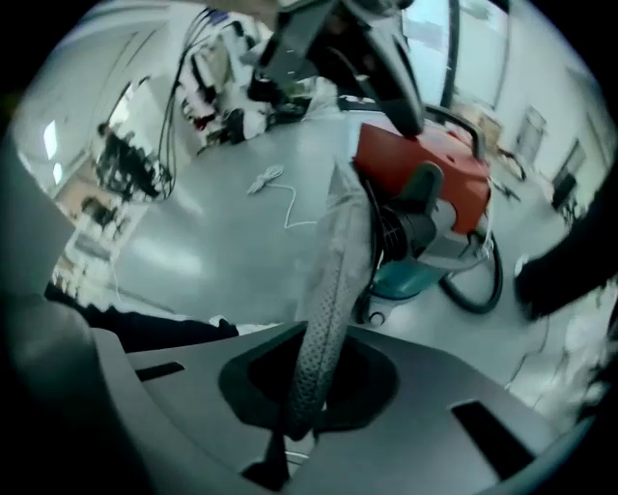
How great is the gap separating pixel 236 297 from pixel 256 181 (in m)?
0.67

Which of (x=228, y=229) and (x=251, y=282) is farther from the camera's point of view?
(x=228, y=229)

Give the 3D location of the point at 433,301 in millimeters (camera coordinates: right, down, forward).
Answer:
(439, 190, 429)

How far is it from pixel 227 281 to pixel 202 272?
15.6 centimetres

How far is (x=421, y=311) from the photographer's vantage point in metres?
0.42

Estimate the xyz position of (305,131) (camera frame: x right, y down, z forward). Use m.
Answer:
(-0.068, -1.136, 1.198)

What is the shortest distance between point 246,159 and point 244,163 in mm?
87

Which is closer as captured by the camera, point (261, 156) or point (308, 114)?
point (261, 156)

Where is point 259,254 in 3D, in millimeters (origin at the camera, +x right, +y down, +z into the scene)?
(-222, 24, 588)

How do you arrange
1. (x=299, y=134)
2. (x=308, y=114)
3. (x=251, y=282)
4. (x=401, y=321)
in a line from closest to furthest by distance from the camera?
(x=401, y=321) < (x=251, y=282) < (x=299, y=134) < (x=308, y=114)

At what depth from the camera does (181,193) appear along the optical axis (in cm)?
90.7

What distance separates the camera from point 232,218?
70.5 centimetres

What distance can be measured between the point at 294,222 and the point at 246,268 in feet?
0.93

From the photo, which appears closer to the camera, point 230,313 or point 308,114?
point 230,313

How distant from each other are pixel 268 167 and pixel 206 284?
814mm

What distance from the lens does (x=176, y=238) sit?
68.1 centimetres

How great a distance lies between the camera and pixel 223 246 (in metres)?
0.63

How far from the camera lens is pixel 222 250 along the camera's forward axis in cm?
61.4

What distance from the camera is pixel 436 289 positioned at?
447mm

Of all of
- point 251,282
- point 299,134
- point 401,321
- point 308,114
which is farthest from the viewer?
point 308,114

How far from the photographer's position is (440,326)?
0.38 m

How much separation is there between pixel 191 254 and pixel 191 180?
84.9 centimetres

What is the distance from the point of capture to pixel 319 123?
4.323 feet
